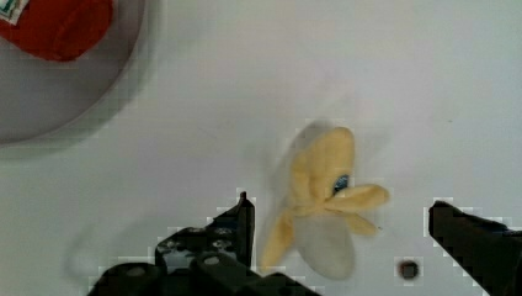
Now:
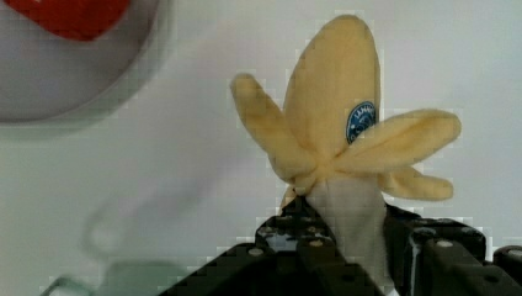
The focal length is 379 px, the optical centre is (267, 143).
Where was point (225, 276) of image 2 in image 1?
on the gripper
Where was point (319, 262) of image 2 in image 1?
on the gripper
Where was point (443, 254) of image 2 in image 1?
on the gripper
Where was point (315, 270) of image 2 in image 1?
on the gripper
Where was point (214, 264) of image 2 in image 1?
on the gripper
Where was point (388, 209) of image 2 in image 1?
on the gripper
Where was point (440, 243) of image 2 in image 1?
on the gripper
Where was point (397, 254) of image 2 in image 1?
on the gripper
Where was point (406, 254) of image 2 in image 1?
on the gripper
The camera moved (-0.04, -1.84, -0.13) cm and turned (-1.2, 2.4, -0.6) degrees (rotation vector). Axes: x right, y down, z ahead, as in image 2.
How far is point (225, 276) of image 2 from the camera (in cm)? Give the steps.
Match in image 1: it moves with the camera, so can't triangulate
Estimated depth ≈ 9.4 cm
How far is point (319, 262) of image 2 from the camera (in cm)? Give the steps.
Match in image 1: it moves with the camera, so can't triangulate
Estimated depth ≈ 10.0 cm
